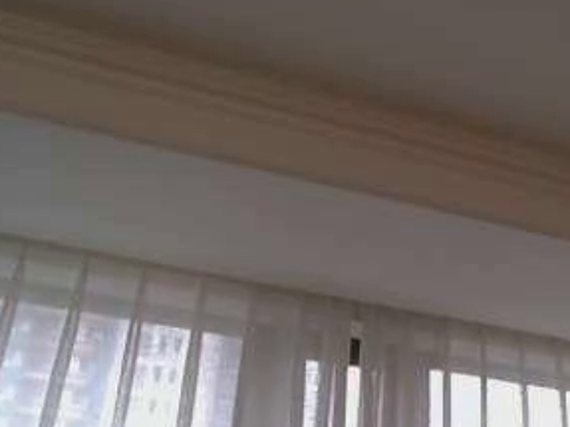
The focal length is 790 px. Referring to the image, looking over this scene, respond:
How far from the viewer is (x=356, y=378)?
2.79 metres

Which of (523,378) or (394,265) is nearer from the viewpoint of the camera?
(394,265)

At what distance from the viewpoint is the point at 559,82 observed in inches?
76.69

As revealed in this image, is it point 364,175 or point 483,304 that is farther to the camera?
point 483,304

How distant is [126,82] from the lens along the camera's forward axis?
6.564 ft

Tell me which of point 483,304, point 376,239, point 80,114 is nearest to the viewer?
point 80,114

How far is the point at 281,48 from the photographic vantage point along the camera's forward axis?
6.504ft

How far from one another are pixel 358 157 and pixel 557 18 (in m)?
0.60

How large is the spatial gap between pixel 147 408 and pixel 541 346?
5.052ft

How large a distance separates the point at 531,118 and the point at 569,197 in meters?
0.27

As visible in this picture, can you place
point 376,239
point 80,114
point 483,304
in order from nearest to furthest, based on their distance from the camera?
point 80,114 → point 376,239 → point 483,304

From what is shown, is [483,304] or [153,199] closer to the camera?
[153,199]

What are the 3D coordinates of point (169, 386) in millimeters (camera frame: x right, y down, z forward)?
(-369, 563, 2582)

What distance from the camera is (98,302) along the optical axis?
2668 millimetres

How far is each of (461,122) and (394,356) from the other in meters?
1.06

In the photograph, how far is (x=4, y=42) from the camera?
196.5cm

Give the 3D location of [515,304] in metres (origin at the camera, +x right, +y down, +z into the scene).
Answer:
(0.785, 0.307, 2.585)

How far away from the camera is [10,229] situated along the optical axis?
250.7cm

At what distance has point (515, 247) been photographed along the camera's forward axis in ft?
7.26

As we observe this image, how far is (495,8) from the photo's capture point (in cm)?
177.1

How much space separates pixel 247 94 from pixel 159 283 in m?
0.94

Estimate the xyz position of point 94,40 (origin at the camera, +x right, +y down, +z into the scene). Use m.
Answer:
(-0.443, -0.405, 2.011)

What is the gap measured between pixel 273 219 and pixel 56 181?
0.57 m
